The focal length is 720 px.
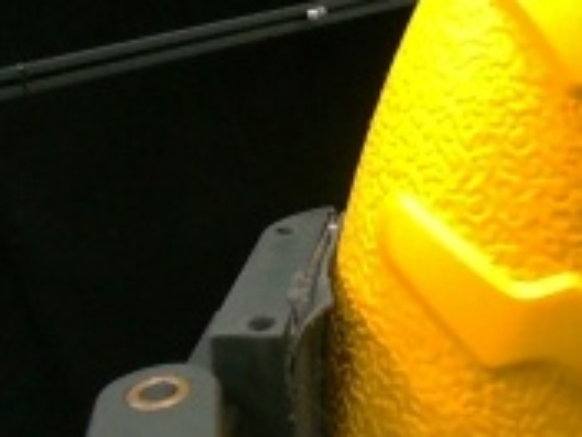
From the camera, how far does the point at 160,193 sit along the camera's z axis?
1.191 meters

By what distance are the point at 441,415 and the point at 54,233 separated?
1119 millimetres

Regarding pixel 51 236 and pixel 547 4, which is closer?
pixel 547 4

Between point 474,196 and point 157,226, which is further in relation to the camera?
point 157,226

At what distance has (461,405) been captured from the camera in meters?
0.071

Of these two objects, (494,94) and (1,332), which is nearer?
(494,94)

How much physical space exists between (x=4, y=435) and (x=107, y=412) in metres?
1.161

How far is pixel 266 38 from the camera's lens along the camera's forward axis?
1142mm

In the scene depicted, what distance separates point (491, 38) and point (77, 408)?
118.9 centimetres

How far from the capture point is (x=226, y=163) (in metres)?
1.231

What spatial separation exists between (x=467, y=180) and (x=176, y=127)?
3.764ft

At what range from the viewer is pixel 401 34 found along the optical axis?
135.1 centimetres

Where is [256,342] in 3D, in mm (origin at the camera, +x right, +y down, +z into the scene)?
(-3, 12, 74)

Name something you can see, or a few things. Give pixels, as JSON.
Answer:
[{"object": "yellow ring", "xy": [517, 279]}]

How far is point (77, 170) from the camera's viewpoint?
3.733 feet

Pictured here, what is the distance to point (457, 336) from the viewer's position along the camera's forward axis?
0.070 m

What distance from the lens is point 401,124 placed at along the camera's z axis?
0.243 feet

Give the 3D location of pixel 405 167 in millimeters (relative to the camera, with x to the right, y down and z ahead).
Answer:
(12, -5, 73)
